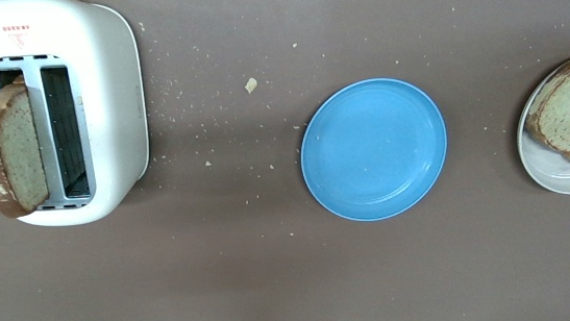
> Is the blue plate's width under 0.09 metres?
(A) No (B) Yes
A
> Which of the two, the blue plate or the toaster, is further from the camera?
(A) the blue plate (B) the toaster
A
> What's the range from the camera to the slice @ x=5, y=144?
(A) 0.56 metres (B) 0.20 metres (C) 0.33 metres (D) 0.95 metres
C
